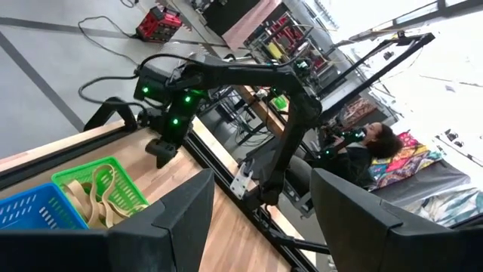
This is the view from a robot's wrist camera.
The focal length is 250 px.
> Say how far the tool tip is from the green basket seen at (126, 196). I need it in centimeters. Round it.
Approx. 41 centimeters
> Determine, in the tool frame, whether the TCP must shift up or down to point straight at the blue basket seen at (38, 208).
Down
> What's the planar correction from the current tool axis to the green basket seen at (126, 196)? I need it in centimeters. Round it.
Left 22 centimeters, then down 20 centimeters
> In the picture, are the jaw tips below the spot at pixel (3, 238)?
No
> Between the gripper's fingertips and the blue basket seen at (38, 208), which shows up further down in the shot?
The blue basket seen at (38, 208)
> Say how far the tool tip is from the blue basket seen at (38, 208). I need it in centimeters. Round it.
Approx. 39 centimeters
